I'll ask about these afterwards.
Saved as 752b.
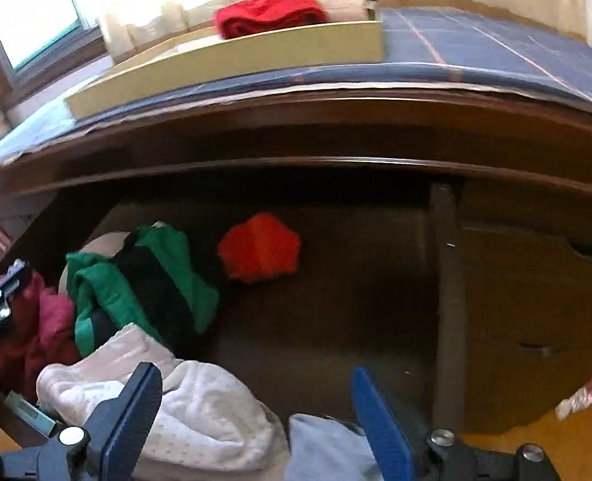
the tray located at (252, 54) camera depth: 22.0 cm
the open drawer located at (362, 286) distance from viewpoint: 24.9 cm
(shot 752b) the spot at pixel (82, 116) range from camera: 28.3 cm
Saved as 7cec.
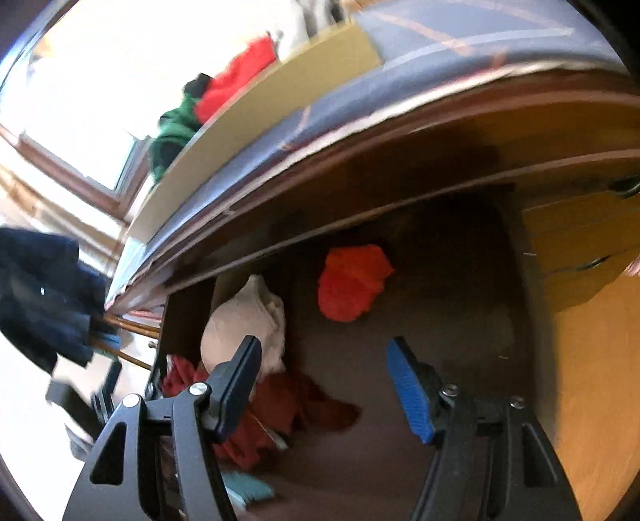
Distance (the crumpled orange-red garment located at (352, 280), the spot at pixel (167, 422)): 18.3 cm
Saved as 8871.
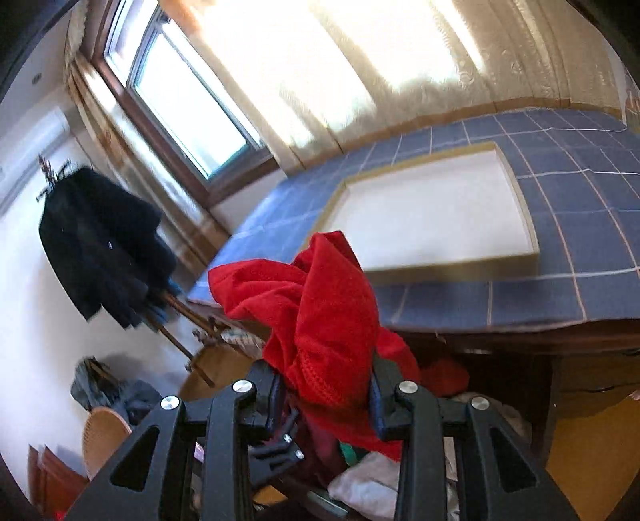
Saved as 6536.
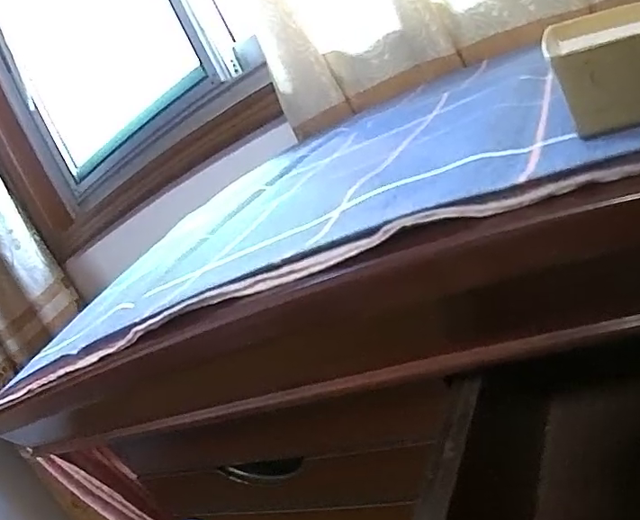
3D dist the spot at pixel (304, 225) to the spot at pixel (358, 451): 12.8 cm
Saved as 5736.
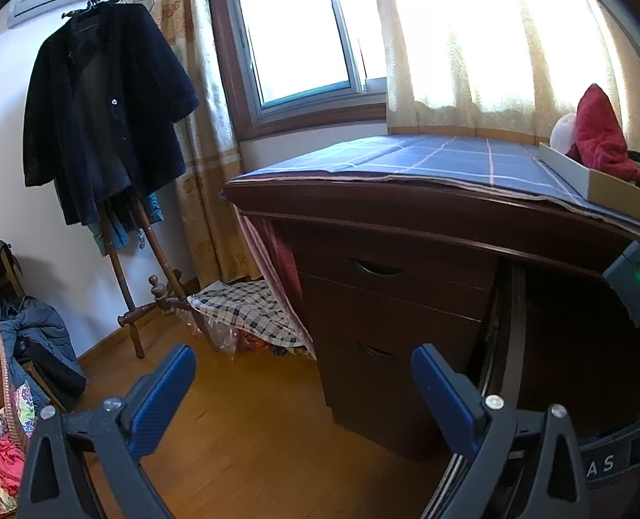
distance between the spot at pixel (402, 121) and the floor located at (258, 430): 106.6 cm
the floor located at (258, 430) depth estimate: 70.0 cm
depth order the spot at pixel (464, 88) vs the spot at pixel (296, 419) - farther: the spot at pixel (296, 419)
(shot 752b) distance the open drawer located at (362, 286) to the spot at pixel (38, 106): 139.7 cm
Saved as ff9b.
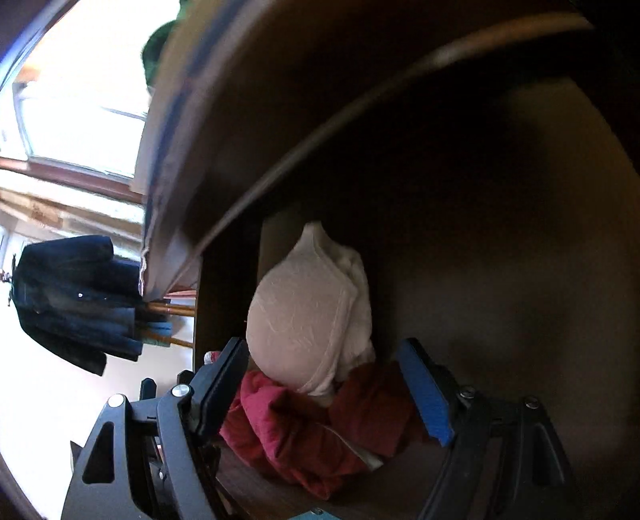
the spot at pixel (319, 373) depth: 16.1 cm
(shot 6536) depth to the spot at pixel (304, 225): 26.2 cm
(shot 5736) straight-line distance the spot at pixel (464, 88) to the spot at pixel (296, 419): 110.4 cm
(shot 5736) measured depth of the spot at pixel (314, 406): 77.3 cm
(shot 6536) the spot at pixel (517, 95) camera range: 32.6 cm
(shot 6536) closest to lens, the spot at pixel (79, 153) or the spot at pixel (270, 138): the spot at pixel (270, 138)
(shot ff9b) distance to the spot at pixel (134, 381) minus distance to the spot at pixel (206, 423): 108.9 cm
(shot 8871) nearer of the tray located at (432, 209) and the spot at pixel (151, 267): the tray located at (432, 209)
